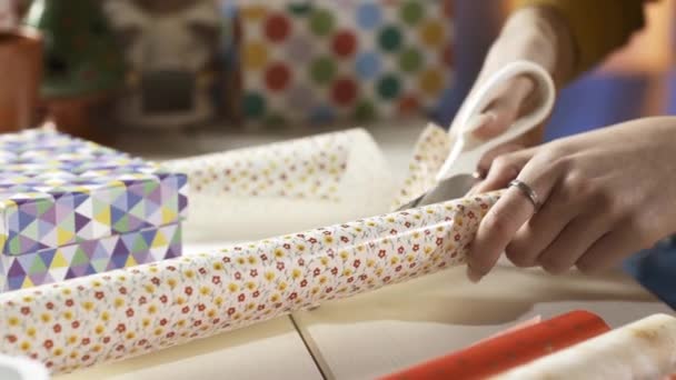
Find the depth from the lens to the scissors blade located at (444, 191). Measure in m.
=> 0.945 meters
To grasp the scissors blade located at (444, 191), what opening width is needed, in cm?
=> 1.4 centimeters
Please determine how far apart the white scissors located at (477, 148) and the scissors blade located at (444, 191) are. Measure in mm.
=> 65 millimeters
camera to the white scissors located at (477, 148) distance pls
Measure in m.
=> 0.994 meters
